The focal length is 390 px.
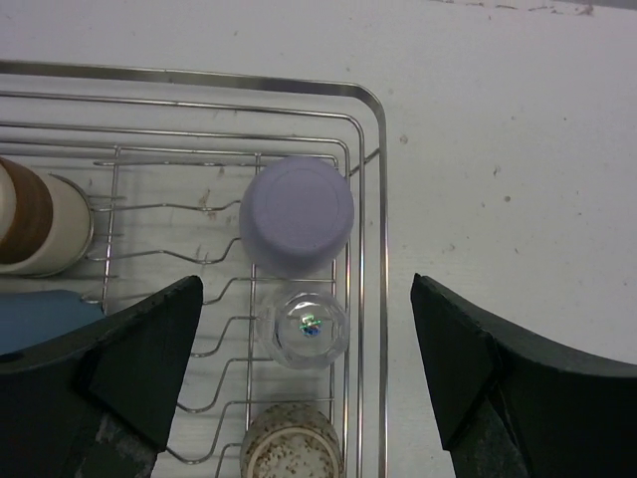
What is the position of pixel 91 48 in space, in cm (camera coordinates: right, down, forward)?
(-20.3, -16.8, 33.2)

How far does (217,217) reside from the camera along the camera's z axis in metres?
0.323

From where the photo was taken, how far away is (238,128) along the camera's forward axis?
0.335 metres

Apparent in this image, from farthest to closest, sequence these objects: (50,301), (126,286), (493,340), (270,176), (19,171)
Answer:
(126,286), (50,301), (19,171), (270,176), (493,340)

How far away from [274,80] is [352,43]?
0.164m

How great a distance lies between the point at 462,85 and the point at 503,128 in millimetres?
56

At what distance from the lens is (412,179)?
0.343m

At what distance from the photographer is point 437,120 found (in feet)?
1.157

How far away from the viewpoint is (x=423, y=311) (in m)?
0.137

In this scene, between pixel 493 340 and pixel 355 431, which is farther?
pixel 355 431

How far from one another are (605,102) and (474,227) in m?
0.189

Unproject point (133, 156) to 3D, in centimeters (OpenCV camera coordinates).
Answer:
(-16.0, -7.1, 32.3)

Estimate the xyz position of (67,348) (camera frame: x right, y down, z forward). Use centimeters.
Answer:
(-5.5, 2.2, 8.1)

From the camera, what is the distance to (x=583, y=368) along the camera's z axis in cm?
6.3

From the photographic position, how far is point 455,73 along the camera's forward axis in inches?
14.21

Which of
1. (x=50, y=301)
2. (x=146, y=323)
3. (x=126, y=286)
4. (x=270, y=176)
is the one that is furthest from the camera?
(x=126, y=286)

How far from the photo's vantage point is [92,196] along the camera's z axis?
310mm

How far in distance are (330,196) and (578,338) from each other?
283mm

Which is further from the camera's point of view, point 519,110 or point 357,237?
point 519,110

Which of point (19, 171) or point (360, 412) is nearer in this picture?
point (19, 171)

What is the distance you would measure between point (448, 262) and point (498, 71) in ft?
0.628

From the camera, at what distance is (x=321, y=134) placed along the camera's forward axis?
34.1cm
